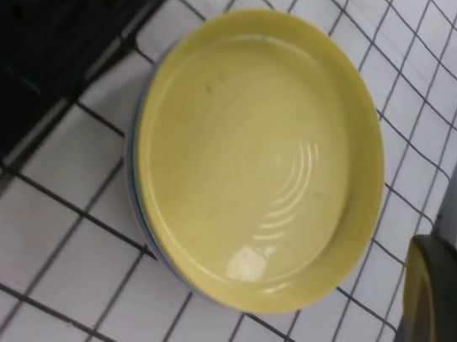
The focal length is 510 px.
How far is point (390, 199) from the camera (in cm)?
46.0
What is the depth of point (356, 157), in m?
0.388
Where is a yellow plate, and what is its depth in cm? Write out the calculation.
Pixel: (257, 161)
Edges: (256, 9), (256, 313)
Span in pixels = 313 - 9 = 304 px
Actual span ~ 18.9 cm
Distance = focal length * actual span / span in pixels = 510 * 18.9 / 304 = 31.7 cm
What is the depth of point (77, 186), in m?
0.291
